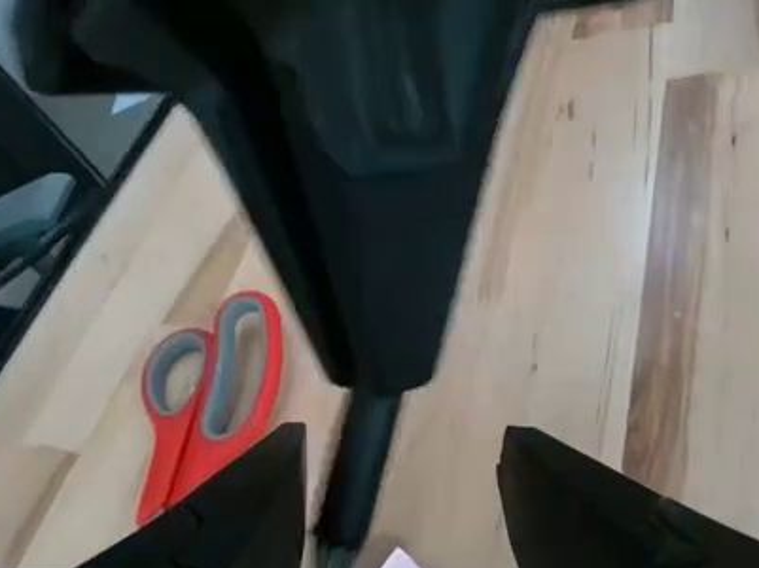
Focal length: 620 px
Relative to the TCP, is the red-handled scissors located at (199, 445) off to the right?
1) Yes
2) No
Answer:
2
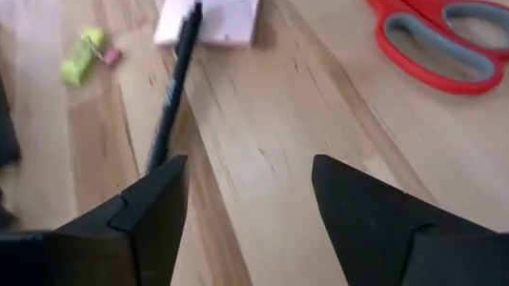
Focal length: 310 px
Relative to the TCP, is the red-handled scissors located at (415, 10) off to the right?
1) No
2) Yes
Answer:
2
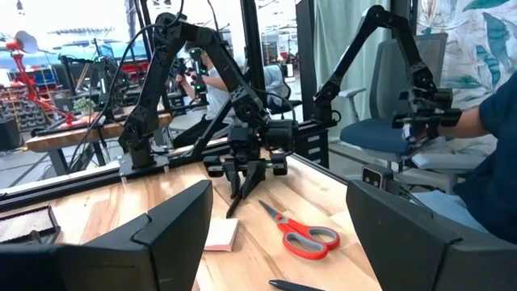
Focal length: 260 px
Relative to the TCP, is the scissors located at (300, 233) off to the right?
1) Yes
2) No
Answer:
1
